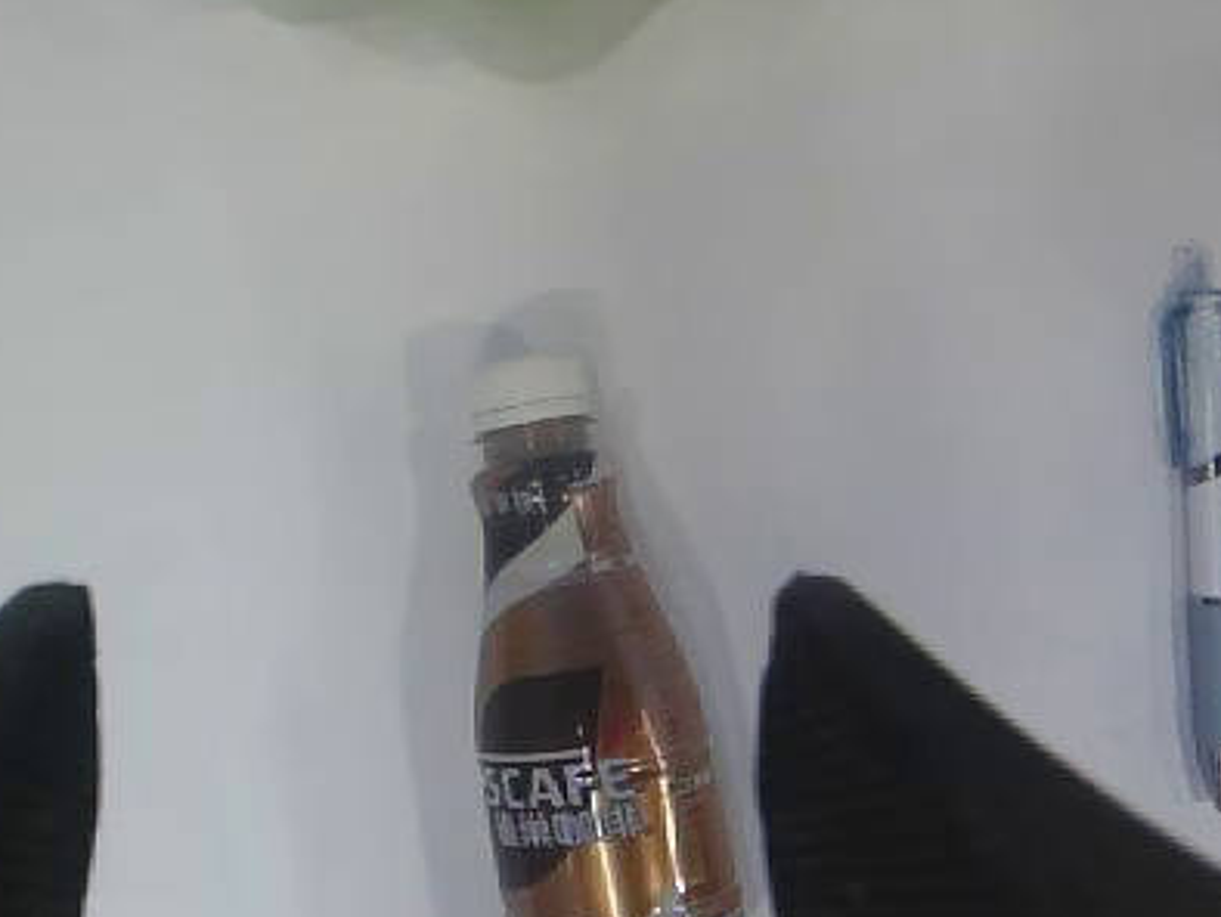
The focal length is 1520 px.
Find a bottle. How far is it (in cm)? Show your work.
Location: (602, 800)
Edge pixels: (478, 727), (694, 684)
Size in the image = sqrt((694 - 478)^2 + (727 - 684)^2) = 220 px
True size: about 5.4 cm
Distance from the camera = focal length * true size / size in the image = 1520 * 5.4 / 220 = 37.3 cm
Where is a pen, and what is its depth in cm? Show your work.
Location: (1200, 351)
Edge pixels: (1198, 292), (1218, 806)
Size in the image = sqrt((1218 - 1198)^2 + (806 - 292)^2) = 514 px
True size: about 13.7 cm
Distance from the camera = focal length * true size / size in the image = 1520 * 13.7 / 514 = 40.5 cm
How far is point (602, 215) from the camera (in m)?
0.435
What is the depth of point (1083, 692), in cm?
41.6
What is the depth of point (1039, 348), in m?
0.429
